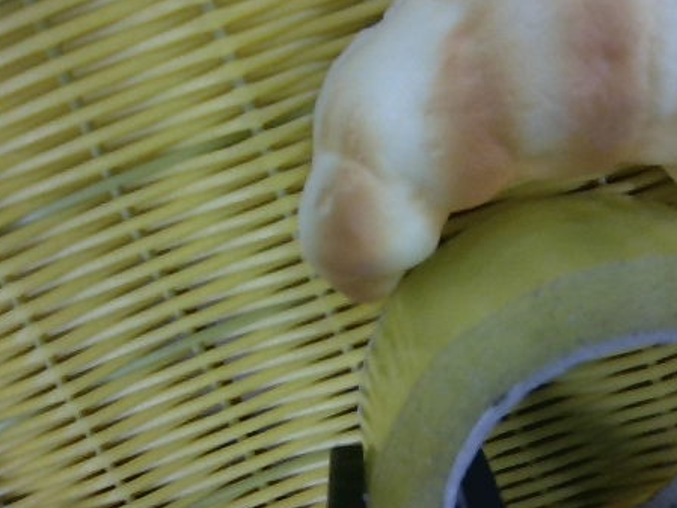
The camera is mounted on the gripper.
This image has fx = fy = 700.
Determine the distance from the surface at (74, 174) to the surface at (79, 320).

3.6 cm.

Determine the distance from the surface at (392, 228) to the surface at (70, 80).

7.5 cm.

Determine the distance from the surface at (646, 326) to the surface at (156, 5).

11.2 cm.

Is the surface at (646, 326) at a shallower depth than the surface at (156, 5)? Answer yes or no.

Yes.

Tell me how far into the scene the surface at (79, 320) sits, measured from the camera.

16.7 cm.

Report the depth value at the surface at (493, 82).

12.0 cm.

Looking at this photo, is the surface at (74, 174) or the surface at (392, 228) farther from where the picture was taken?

The surface at (74, 174).

